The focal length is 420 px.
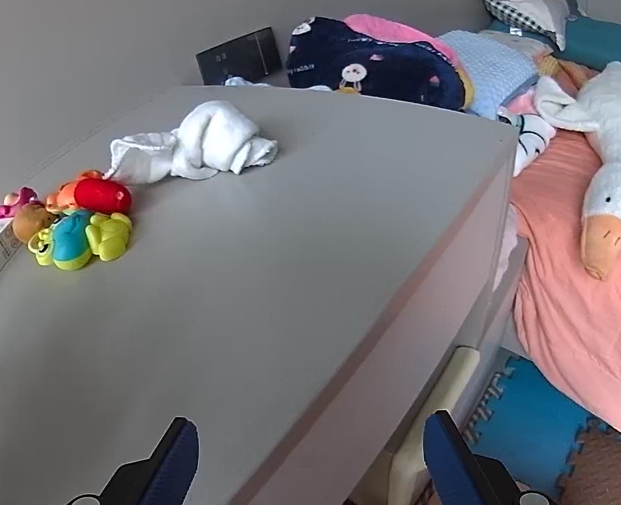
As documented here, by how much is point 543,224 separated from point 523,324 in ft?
0.733

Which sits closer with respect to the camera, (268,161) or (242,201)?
(242,201)

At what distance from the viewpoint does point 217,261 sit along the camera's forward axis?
0.244 metres

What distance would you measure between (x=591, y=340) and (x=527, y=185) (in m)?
0.323

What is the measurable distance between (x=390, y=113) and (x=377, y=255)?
198mm

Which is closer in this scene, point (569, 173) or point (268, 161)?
point (268, 161)

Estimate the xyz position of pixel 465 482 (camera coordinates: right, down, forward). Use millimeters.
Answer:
(35, 50, 78)

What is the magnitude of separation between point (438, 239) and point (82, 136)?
19.55 inches

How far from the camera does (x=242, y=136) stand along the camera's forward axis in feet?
0.973

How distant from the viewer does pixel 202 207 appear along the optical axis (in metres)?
0.293

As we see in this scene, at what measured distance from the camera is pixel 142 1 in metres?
0.489

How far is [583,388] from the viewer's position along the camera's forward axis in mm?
724

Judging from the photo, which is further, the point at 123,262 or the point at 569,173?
the point at 569,173

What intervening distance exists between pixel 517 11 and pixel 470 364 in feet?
5.060

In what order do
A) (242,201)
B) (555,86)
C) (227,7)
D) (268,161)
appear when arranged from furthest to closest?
(555,86) → (227,7) → (268,161) → (242,201)

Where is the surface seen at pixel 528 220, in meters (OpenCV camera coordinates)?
(0.388, -0.070, 0.672)

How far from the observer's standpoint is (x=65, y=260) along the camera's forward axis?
0.830ft

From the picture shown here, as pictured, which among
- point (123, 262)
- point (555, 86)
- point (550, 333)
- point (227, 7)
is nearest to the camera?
point (123, 262)

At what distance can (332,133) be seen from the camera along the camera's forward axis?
35.1 centimetres

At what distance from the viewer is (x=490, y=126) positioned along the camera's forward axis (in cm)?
33.4

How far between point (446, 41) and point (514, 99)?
0.817ft

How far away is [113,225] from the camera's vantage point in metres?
0.273

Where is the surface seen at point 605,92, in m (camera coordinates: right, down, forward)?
(0.695, -0.416, 0.761)
